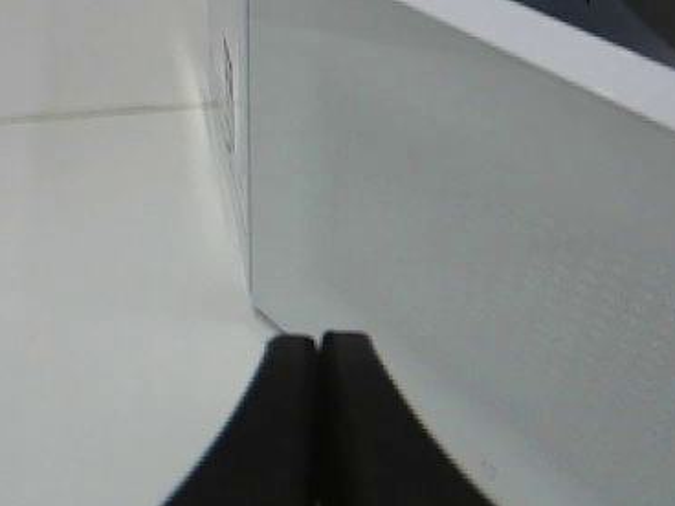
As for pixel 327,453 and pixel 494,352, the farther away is pixel 494,352.
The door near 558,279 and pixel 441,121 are seven centimetres apart.
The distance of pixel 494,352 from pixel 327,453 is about thirty centimetres.
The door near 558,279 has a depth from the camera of thirty-four centimetres.
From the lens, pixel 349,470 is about nine centimetres away.
